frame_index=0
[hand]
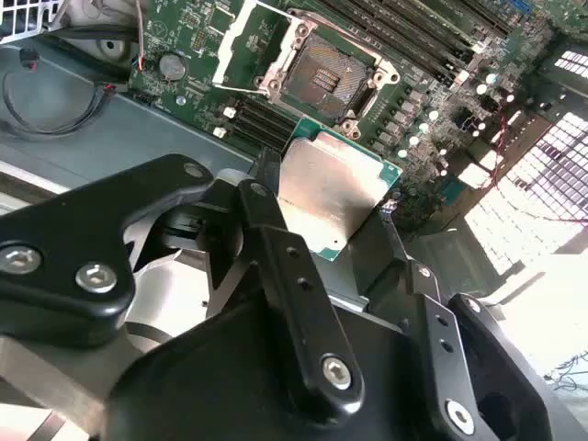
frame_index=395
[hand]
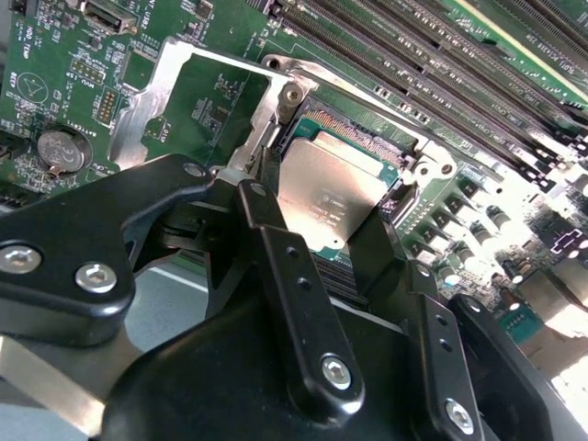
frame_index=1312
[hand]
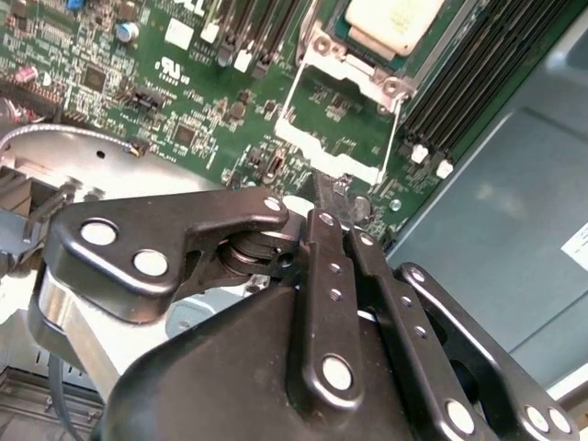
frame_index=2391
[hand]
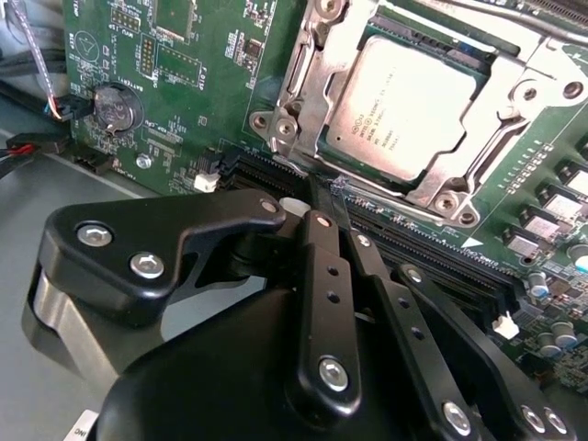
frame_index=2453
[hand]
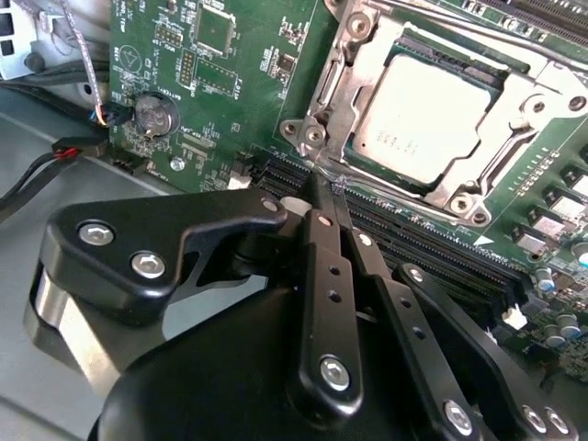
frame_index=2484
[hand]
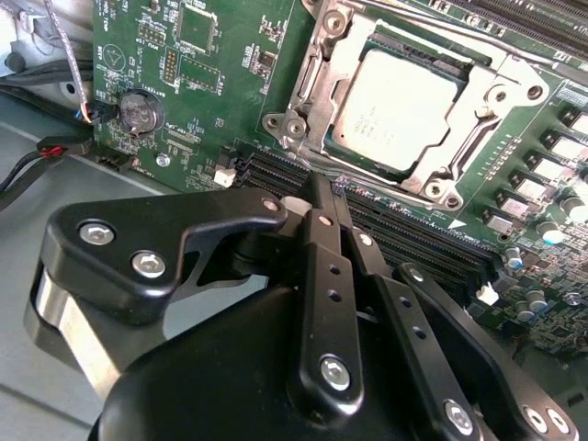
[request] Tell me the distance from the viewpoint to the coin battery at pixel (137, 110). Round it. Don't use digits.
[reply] Eighteen centimetres.
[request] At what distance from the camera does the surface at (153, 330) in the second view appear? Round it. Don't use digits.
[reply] Seventeen centimetres.
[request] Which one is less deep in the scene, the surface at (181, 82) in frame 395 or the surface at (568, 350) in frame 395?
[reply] The surface at (181, 82) in frame 395.
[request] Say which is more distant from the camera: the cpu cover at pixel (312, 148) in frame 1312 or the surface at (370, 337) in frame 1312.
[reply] The cpu cover at pixel (312, 148) in frame 1312.
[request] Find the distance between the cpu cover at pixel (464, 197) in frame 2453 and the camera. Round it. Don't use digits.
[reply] Fifteen centimetres.
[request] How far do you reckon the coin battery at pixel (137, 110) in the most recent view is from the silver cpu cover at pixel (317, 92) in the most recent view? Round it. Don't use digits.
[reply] Nine centimetres.
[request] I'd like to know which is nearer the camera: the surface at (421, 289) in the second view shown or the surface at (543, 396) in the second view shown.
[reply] The surface at (543, 396) in the second view shown.
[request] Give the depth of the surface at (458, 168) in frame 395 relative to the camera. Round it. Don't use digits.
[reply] Seventeen centimetres.
